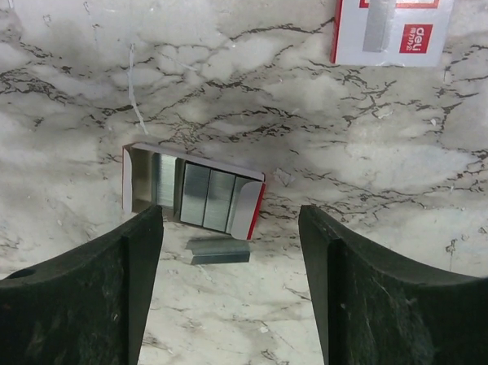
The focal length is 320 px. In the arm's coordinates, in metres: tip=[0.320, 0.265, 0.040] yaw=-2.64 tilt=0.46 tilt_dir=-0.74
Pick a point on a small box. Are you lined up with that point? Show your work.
Small box: at (392, 17)
Spot straight below the gripper: (235, 198)
Error right in the image ~ 0.059 m
Error up in the image ~ 0.082 m
Image right, in the arm's axes = (cos(yaw), sin(yaw)) = (cos(-2.64), sin(-2.64)) = (-0.877, -0.481)
Image up, in the arm's axes = (-sin(yaw), cos(yaw)) = (0.481, -0.877)
Move = error right * image right + error up * image up = 0.059 * (-0.877, -0.481) + 0.082 * (0.481, -0.877) = (-0.012, -0.100) m
Target = tip + move = (0.320, 0.265) + (-0.012, -0.100) = (0.308, 0.165) m
Length of the move = sqrt((-0.012)**2 + (-0.100)**2) = 0.101 m
Lined up (within 0.02 m)? 0.101 >= 0.02, so no
